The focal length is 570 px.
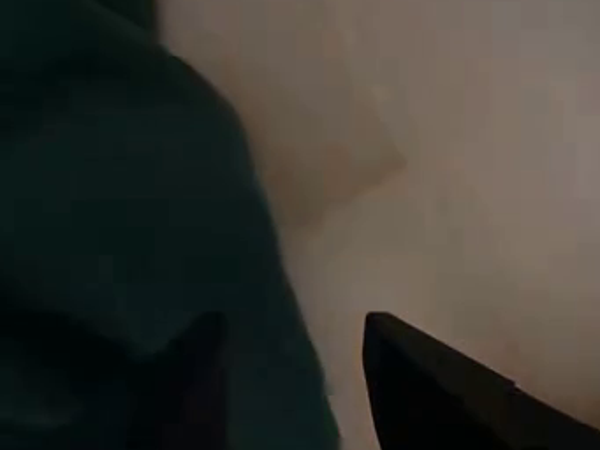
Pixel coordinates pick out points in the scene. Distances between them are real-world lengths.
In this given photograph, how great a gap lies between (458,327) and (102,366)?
11.9 centimetres

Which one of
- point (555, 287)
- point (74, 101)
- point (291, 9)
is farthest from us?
point (555, 287)

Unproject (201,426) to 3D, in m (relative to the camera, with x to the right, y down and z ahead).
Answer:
(-0.013, 0.026, 0.072)

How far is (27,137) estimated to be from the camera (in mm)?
133

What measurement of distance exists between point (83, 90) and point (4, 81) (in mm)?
19

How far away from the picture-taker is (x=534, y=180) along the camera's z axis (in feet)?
0.633

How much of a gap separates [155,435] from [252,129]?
0.130 metres

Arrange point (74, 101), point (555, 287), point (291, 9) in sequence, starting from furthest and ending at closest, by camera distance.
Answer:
point (555, 287) → point (291, 9) → point (74, 101)

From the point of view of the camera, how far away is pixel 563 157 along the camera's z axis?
0.633ft

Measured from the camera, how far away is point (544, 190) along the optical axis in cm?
19.4

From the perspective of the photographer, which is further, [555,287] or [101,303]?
[555,287]

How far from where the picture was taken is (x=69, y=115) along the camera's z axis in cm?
13.7

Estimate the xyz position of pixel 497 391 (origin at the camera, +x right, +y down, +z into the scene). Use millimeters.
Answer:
(25, 21, 74)

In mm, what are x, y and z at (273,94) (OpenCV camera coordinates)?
(-9, -40, 177)

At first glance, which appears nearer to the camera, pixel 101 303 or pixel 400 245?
pixel 101 303

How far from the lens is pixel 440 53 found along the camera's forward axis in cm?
18.2

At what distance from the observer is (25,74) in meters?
0.135

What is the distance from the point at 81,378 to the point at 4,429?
0.074 feet

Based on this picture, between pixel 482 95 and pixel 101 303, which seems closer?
pixel 101 303

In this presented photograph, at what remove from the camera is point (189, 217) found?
15.0cm

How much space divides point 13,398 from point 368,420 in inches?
4.69

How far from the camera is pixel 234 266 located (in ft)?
0.513
